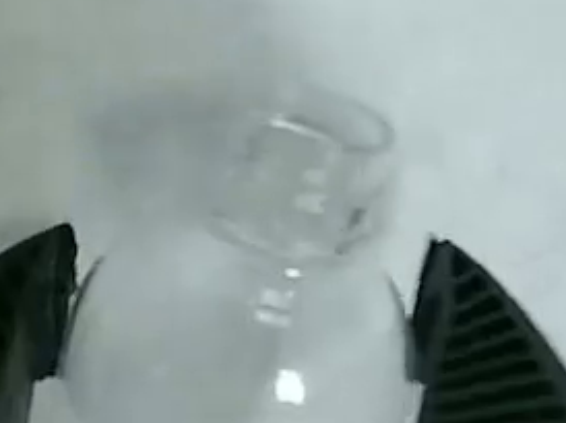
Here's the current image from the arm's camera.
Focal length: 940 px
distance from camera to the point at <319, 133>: 12.8 cm
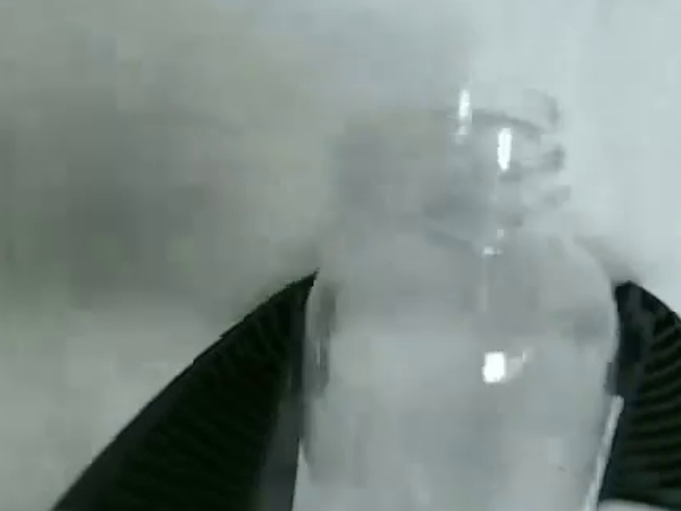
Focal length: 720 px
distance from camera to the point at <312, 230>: 11.6 cm
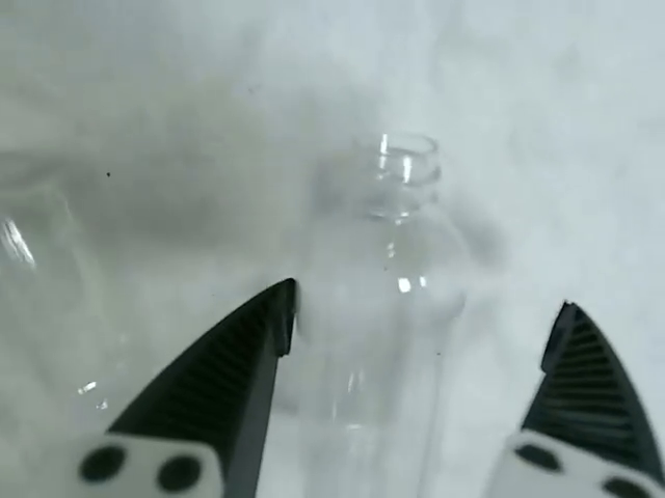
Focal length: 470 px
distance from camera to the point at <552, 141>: 11.6 cm
